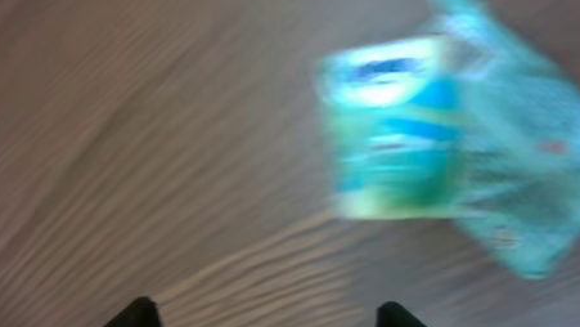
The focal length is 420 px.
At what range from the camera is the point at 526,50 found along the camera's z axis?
19.2cm

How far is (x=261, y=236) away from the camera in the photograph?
0.825 feet

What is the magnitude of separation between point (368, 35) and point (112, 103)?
16.5cm

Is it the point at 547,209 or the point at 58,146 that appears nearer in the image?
the point at 547,209

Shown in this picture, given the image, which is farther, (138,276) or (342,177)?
(138,276)

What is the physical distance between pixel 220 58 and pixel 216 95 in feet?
0.07

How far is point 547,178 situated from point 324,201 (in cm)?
10.7

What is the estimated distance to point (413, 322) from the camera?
7.9cm

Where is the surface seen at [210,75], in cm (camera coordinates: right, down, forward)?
(-4.6, -5.1, 24.2)

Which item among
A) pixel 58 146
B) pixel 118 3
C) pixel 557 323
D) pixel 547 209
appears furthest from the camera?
pixel 58 146

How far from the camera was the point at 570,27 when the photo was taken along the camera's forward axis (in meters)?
0.19

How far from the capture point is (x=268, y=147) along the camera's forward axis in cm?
24.0

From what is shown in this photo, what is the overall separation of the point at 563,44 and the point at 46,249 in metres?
0.35

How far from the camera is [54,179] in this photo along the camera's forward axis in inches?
11.49

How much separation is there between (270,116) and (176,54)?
0.07m

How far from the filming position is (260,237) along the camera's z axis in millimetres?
252

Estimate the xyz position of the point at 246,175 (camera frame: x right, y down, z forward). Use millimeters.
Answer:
(-26, 7, 247)

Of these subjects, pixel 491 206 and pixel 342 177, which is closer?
pixel 491 206

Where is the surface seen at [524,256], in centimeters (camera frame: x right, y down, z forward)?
(10.1, 4.0, 18.2)

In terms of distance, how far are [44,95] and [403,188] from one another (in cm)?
24.4

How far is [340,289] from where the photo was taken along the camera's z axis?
0.798 ft

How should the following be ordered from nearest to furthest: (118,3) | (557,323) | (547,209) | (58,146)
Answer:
(547,209)
(557,323)
(118,3)
(58,146)

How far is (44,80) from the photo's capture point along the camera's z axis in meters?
0.28
